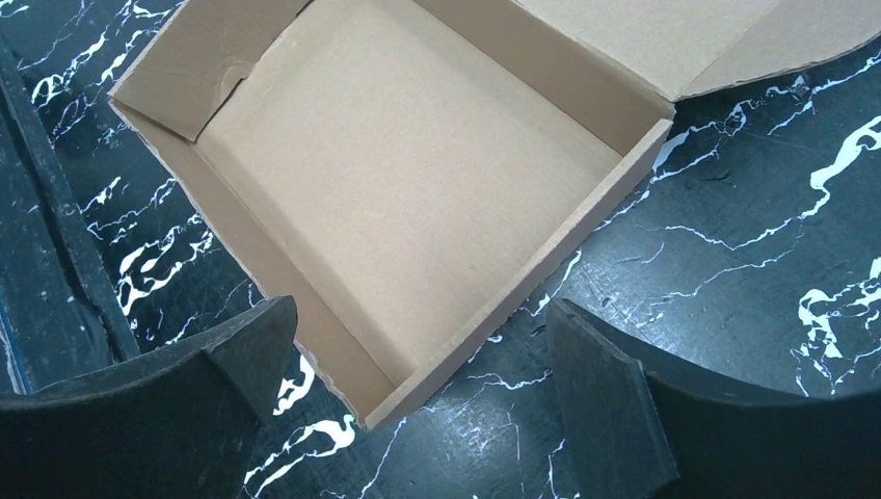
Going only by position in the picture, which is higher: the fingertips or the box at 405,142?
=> the box at 405,142
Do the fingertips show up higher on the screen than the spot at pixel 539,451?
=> yes
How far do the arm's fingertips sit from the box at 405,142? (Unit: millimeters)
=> approximately 157 mm
